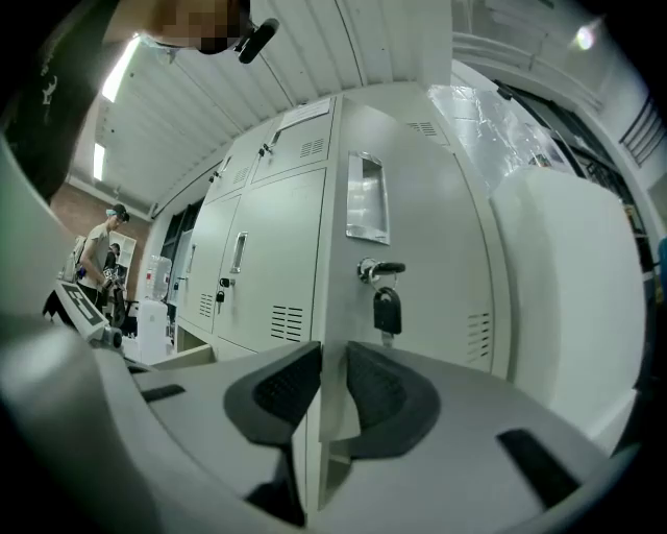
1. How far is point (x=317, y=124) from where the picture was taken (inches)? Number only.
16.1
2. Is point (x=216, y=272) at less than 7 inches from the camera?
No
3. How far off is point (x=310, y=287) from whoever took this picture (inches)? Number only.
10.7
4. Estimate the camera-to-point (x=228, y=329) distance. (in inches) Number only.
12.4
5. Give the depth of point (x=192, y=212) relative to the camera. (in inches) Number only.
91.7
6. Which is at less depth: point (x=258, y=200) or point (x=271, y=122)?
point (x=258, y=200)
